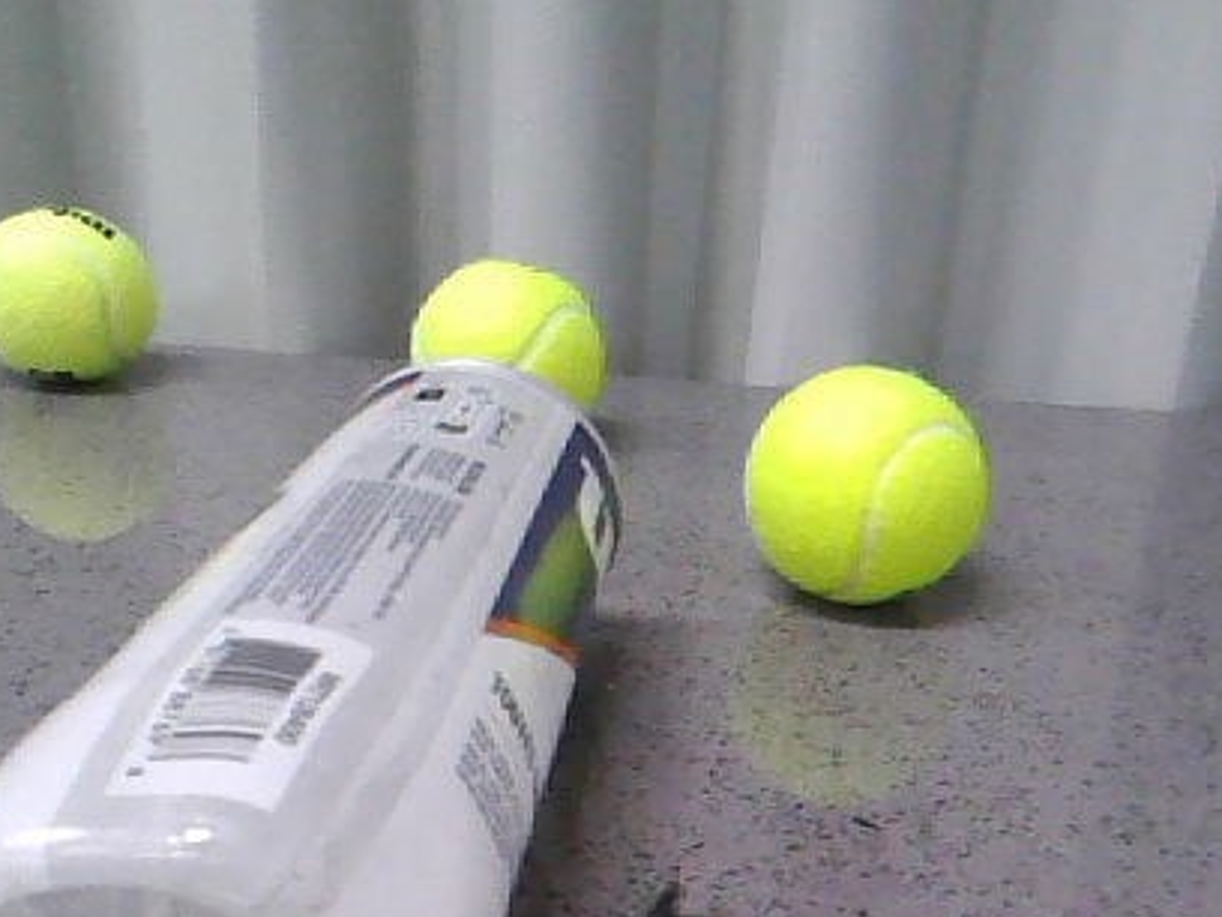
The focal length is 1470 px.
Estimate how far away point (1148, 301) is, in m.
0.61
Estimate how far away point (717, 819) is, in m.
0.31
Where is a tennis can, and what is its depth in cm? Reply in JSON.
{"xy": [289, 789], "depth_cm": 18.3}
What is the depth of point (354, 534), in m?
0.25
